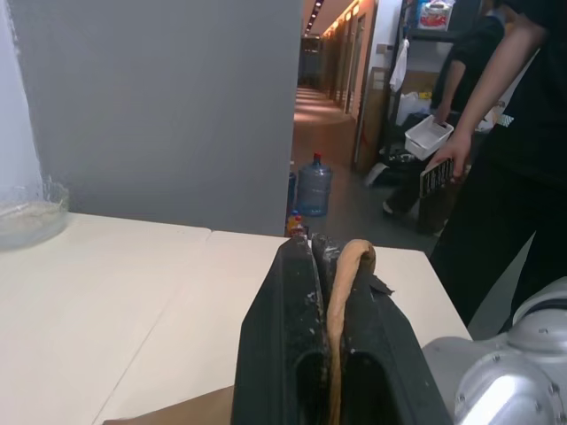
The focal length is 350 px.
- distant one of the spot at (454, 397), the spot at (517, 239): The spot at (517, 239).
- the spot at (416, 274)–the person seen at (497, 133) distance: 495 millimeters.
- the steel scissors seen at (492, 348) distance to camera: Not in frame.
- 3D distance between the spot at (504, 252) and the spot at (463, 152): 264 millimeters.
